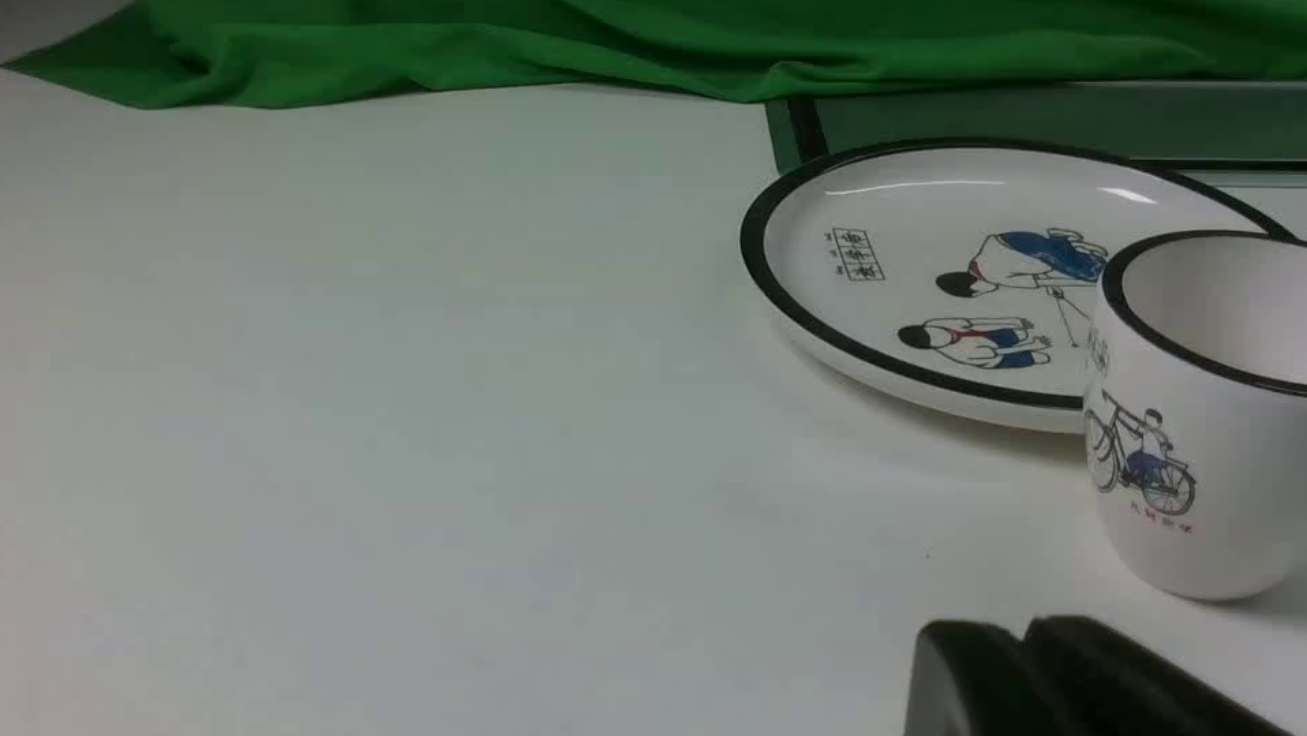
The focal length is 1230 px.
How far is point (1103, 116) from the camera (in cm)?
56.4
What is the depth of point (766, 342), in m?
0.425
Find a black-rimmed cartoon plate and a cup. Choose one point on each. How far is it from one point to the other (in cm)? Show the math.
Black-rimmed cartoon plate: pixel (927, 245), depth: about 46.4 cm
Cup: pixel (1242, 406), depth: about 26.5 cm
Gap in the image plane: about 6.0 cm
Depth gap = 46.4 - 26.5 = 19.9 cm
Total distance = sqrt(gap in the image plane^2 + depth gap^2) = sqrt(6.0^2 + 19.9^2) = 20.8 cm
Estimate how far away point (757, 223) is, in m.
0.450
